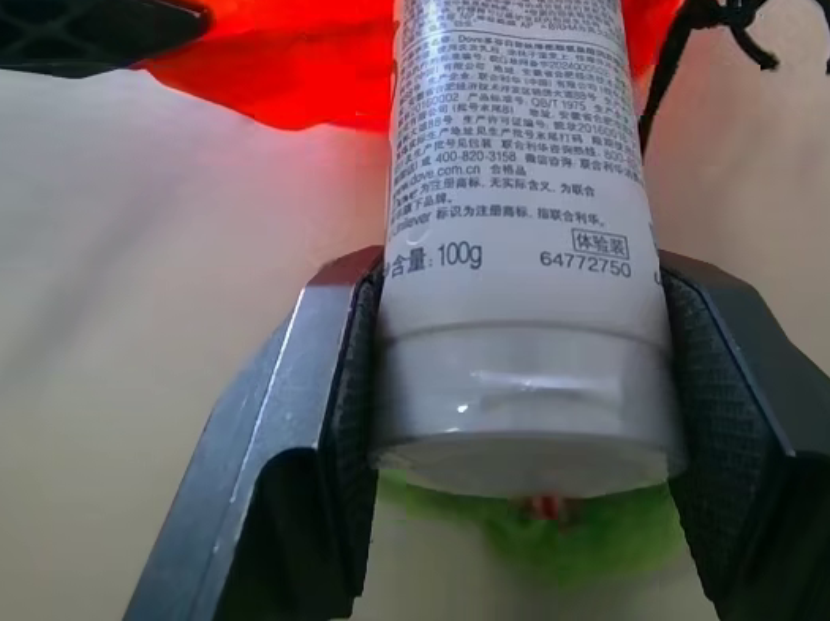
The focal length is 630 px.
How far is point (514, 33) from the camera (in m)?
0.103
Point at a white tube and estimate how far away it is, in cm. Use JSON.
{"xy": [525, 380], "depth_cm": 6.8}
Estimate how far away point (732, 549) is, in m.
0.064
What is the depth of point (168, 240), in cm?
17.1
